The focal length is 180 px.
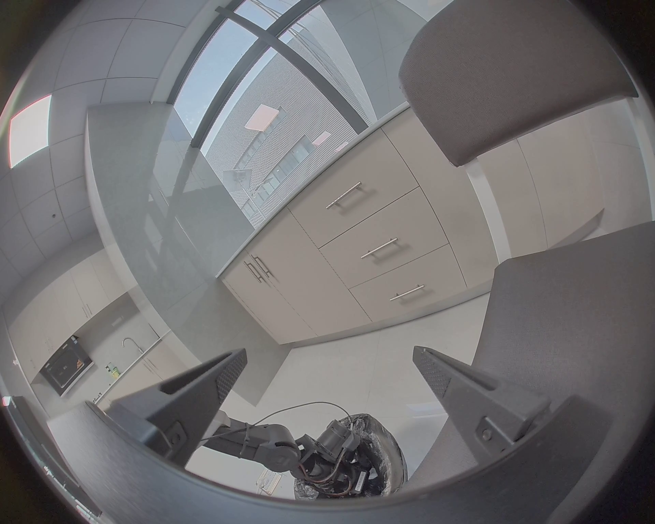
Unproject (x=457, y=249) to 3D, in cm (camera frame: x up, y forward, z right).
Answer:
(4.4, 53.1, 45.8)

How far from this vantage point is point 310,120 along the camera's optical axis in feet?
2.896

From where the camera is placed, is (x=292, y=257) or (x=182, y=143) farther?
(x=182, y=143)

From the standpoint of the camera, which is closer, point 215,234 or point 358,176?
point 358,176

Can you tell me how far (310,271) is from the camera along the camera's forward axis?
0.802 m

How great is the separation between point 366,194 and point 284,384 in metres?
1.143

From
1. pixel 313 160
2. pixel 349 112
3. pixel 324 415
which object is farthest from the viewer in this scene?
pixel 313 160

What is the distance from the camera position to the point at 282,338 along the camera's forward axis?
1181 millimetres

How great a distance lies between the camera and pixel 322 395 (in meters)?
0.729

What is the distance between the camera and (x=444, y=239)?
53.5cm

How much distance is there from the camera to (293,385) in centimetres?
90.7

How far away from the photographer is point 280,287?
0.925 m

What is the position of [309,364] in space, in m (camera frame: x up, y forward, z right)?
(-0.636, 1.010, -0.105)

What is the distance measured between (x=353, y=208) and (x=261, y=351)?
1110 millimetres

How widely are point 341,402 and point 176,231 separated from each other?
139.3cm

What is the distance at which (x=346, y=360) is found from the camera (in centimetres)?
86.5

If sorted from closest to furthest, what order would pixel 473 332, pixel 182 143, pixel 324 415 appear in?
1. pixel 473 332
2. pixel 324 415
3. pixel 182 143

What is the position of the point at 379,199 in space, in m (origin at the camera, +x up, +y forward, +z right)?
(0.210, 0.553, 0.177)

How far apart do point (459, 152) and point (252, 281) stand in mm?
1053

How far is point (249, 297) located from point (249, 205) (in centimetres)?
78.7

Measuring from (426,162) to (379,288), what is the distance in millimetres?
499

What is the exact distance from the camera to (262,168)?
117.1 cm

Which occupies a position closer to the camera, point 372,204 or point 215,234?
point 372,204
